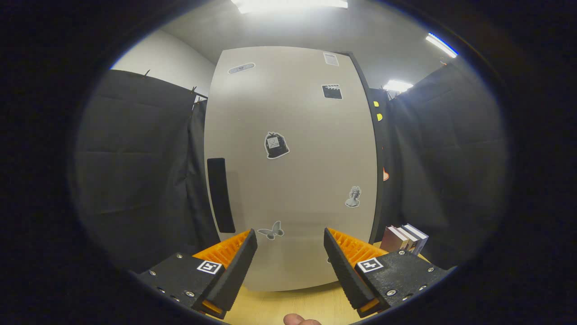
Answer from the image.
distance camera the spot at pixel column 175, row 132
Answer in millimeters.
It's 804 millimeters away.
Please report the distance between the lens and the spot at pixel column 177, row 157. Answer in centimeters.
81.2 centimeters or so.
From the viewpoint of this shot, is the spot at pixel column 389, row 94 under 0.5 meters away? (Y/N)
N.
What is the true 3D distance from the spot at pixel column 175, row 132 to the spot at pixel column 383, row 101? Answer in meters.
They're about 1.768 meters apart.
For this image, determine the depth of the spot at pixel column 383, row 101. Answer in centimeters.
That's 104.1 centimeters.
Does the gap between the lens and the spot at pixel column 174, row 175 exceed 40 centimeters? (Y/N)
Y.
